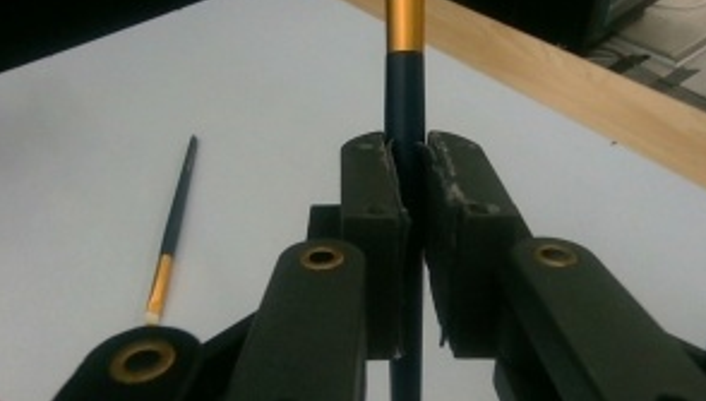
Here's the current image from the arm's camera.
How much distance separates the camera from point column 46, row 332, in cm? 26.9
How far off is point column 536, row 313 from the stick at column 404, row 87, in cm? 4.8
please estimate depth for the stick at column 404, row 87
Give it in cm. 9.5
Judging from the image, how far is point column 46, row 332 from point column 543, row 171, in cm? 29.0
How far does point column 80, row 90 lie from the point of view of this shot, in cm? 43.4
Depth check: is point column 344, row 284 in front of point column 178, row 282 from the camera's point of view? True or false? true
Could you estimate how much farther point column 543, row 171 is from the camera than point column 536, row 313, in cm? 25.0
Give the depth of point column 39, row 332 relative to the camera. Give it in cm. 27.0
